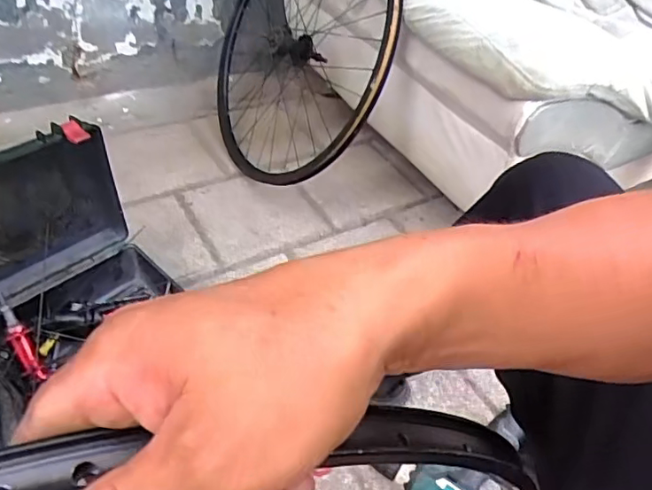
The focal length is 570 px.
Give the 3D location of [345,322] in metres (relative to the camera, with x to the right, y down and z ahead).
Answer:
(0.006, 0.024, 0.178)

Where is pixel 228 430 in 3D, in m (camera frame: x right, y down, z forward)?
(-0.028, 0.053, 0.164)

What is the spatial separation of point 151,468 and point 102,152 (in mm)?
766

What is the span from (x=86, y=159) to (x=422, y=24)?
22.78 inches

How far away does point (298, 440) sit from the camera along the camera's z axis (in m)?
0.17

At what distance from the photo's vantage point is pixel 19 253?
851 mm

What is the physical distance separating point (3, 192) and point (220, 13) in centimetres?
73.1

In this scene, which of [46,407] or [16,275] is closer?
[46,407]

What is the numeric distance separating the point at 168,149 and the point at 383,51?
0.54 metres

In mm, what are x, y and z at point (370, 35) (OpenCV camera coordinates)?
(81, -378, 1027)

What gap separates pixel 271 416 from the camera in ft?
0.54

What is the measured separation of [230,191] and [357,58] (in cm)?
36.8

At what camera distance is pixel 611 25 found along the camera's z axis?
1.15m

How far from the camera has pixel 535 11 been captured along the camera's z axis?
3.540ft

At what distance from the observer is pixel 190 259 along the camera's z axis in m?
1.05

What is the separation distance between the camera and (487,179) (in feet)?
3.32

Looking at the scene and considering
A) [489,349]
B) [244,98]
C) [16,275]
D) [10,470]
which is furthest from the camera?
[244,98]

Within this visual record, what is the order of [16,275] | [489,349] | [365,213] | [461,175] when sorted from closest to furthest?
1. [489,349]
2. [16,275]
3. [461,175]
4. [365,213]

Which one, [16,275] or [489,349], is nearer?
[489,349]

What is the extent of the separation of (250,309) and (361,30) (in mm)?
961

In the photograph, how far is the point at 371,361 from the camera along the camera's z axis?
0.18 m

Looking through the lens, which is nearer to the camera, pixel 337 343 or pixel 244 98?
pixel 337 343

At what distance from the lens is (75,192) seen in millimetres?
895
